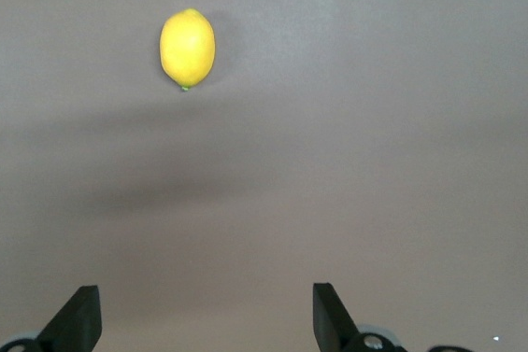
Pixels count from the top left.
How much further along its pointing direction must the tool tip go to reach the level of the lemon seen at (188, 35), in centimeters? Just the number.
25.1
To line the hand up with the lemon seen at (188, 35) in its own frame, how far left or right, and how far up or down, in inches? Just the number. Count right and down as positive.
[-1.3, -6.5]
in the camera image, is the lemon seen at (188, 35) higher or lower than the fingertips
higher
